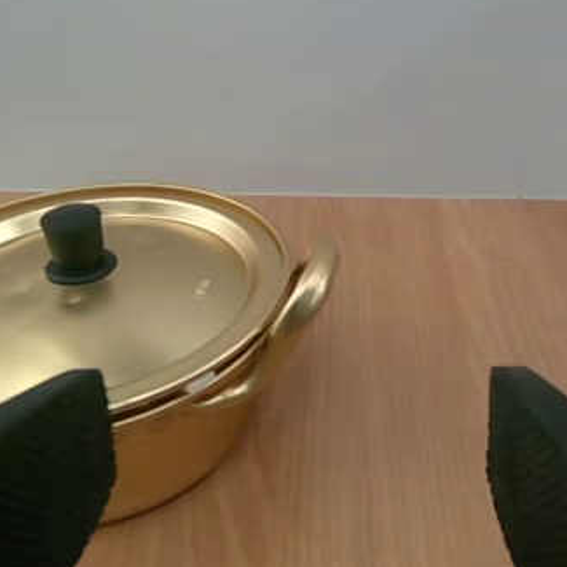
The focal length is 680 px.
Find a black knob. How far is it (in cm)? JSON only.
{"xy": [74, 243], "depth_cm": 26.1}
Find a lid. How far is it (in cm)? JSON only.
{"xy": [159, 286], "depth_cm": 26.8}
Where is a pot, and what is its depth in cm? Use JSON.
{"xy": [170, 442], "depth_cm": 24.2}
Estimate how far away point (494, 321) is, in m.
0.38
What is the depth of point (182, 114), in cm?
47.0
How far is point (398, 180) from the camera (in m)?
0.50
